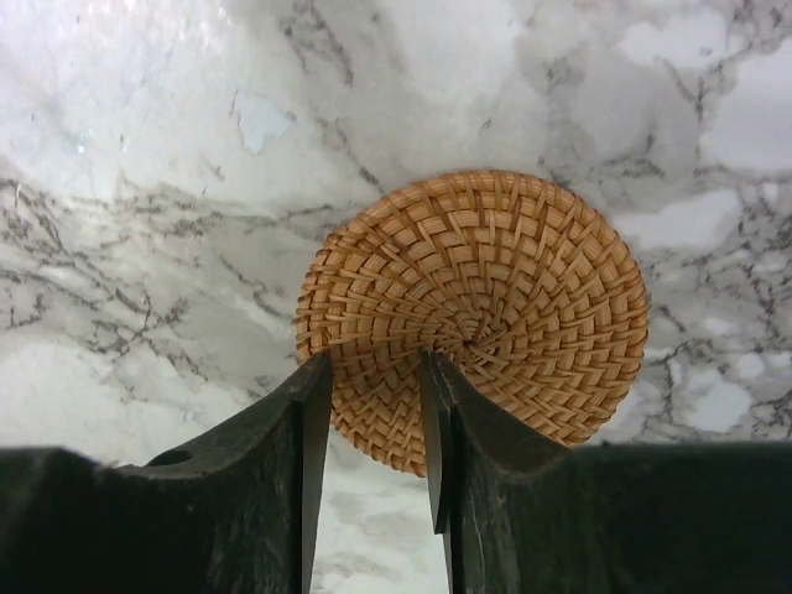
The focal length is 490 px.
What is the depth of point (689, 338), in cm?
15.9
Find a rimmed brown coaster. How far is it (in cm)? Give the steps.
Pixel: (490, 269)
Edge pixels: (298, 351), (643, 283)
Apparent size = sqrt((643 - 298)^2 + (351 - 283)^2) = 352 px
Actual size: about 10.6 cm
Depth = focal length * actual size / apparent size = 490 * 10.6 / 352 = 14.8 cm
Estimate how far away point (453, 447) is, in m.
0.077
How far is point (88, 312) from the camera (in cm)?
15.0
